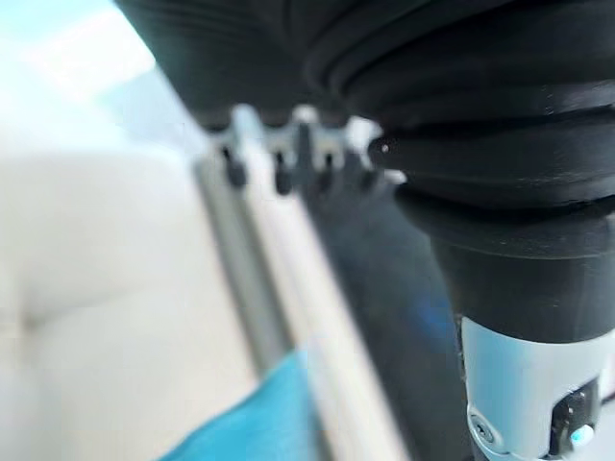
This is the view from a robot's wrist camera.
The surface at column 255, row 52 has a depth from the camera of 7 cm.
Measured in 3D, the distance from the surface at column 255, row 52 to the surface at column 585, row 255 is 8 cm.
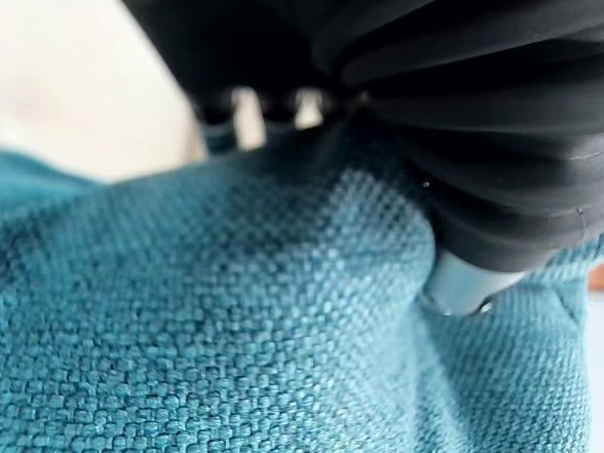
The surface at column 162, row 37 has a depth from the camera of 8 cm.
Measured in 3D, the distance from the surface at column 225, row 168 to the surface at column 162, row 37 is 3 cm.
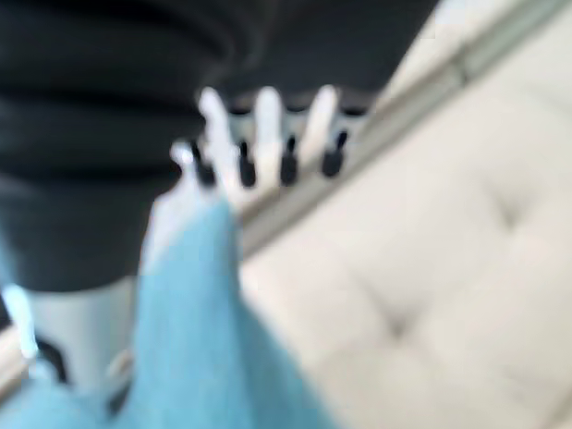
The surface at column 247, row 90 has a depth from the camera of 9 cm.
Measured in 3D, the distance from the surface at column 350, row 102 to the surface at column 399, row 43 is 2 cm.
